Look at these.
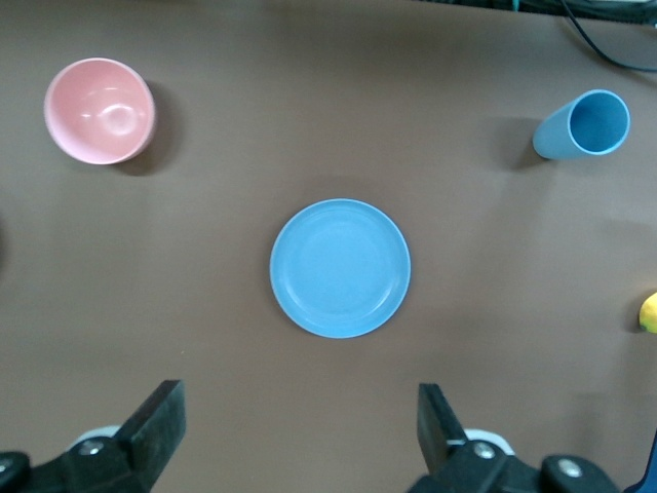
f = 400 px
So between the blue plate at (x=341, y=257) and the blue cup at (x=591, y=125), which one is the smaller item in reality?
blue cup

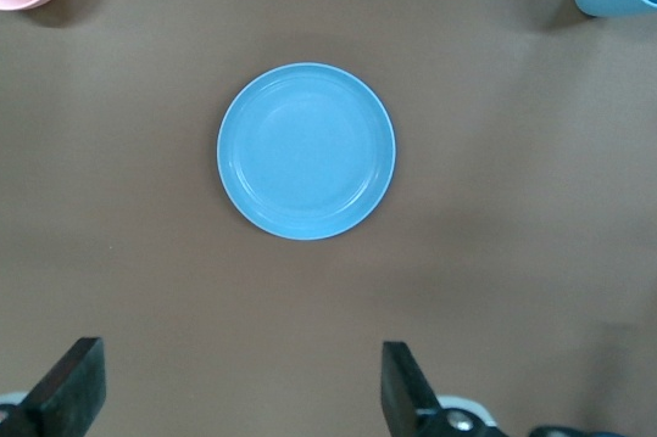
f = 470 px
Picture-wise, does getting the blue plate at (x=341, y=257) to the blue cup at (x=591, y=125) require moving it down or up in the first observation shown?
up

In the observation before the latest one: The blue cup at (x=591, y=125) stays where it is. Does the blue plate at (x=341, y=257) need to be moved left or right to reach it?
right

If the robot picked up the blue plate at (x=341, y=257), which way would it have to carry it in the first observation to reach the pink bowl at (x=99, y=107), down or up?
up

